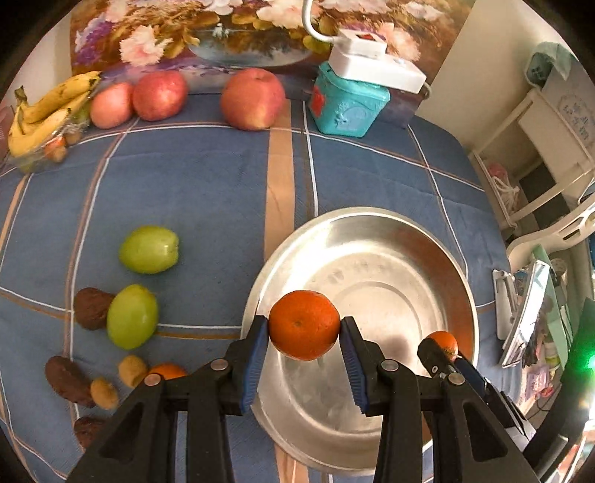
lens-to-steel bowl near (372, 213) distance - 0.19 m
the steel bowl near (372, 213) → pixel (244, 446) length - 0.22 m
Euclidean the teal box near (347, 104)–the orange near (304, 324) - 0.24 m
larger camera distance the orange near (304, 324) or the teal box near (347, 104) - The teal box
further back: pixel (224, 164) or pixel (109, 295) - Pixel (224, 164)
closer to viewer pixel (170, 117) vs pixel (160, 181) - Pixel (160, 181)
